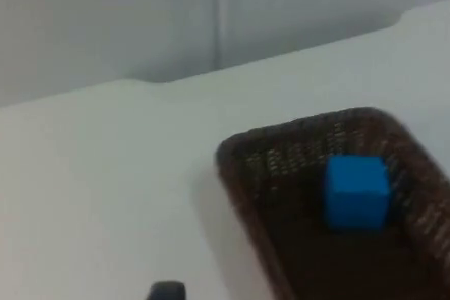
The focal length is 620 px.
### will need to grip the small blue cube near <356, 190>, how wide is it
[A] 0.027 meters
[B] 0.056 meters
[B]

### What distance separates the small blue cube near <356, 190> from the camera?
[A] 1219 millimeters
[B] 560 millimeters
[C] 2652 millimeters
[B]

